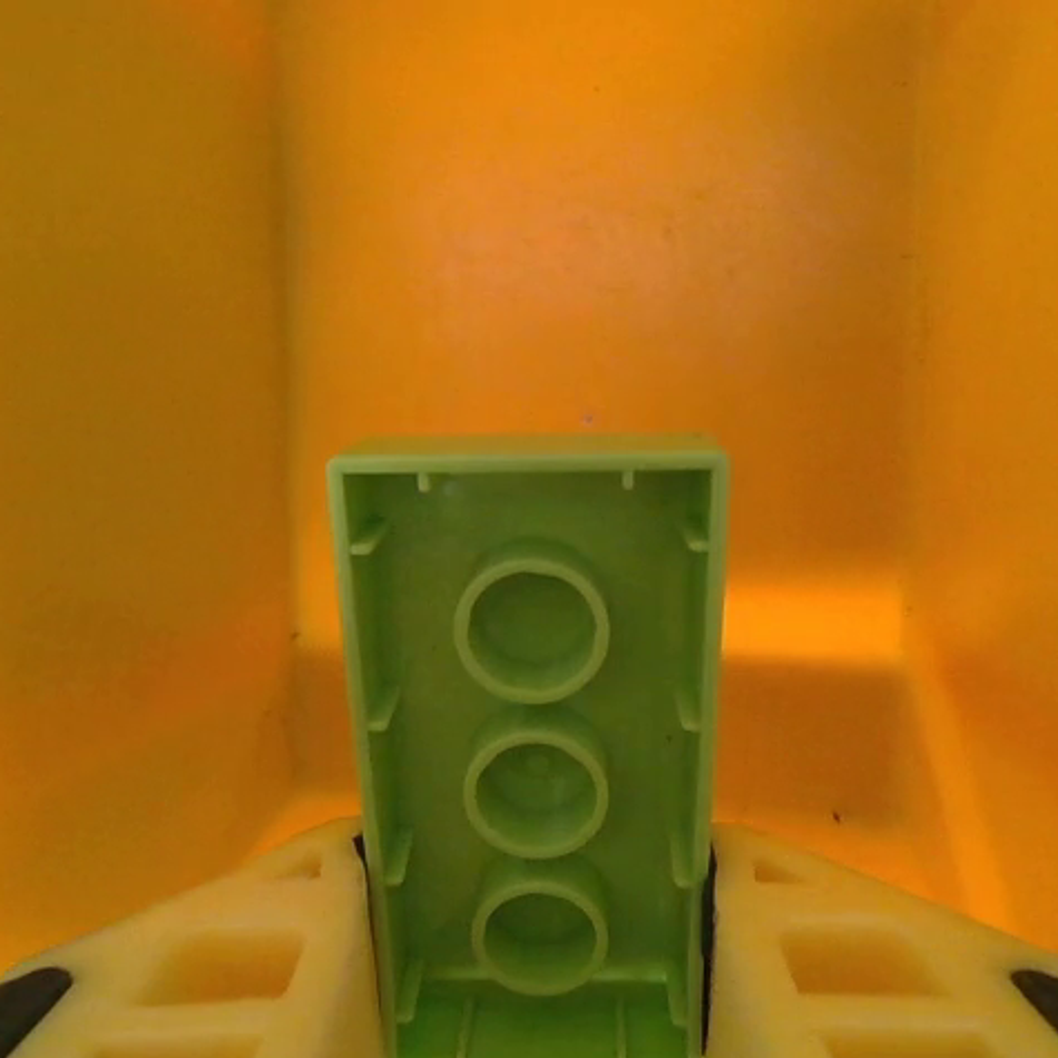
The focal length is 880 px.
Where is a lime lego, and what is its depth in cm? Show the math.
Location: (535, 713)
Edge pixels: (357, 757), (711, 757)
Size in the image = 711 - 357 = 354 px
True size ≈ 3.1 cm
Depth = focal length * true size / size in the image = 880 * 3.1 / 354 = 7.7 cm
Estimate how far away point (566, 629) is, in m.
0.08
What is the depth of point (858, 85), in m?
0.13
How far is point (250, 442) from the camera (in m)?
0.13
